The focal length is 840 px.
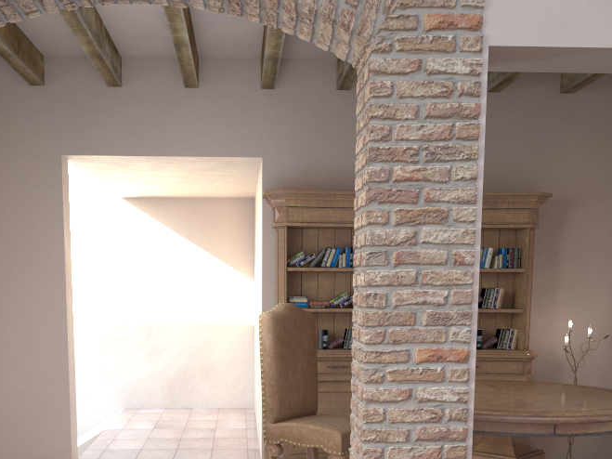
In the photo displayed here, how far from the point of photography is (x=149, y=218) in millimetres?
9078

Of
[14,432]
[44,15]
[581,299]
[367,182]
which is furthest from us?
[581,299]

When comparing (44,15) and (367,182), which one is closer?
(367,182)

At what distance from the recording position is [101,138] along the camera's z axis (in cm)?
619

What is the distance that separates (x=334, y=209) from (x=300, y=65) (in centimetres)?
107

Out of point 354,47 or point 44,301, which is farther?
point 44,301

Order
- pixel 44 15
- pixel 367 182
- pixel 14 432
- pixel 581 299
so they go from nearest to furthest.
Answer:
pixel 367 182
pixel 44 15
pixel 14 432
pixel 581 299

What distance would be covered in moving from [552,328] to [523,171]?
3.83ft

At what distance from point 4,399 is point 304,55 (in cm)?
324

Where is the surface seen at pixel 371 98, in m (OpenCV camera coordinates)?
(0.25, -0.48, 3.38)

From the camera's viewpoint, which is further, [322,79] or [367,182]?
[322,79]

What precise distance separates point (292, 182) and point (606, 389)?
2620mm

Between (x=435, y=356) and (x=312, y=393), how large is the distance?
195 centimetres

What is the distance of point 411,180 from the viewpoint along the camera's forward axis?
3.37 meters

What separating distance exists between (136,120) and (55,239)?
102 cm

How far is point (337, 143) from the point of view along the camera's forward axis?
249 inches

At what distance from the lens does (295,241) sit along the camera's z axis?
6202 mm

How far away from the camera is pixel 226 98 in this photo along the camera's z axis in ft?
20.6

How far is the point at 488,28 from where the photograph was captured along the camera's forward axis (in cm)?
344

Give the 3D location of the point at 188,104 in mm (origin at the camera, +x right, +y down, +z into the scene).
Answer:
(-829, -853, 6247)

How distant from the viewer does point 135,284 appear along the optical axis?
9.02 m

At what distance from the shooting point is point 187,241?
909cm

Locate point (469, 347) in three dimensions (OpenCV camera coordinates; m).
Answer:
(0.65, 0.46, 3.36)
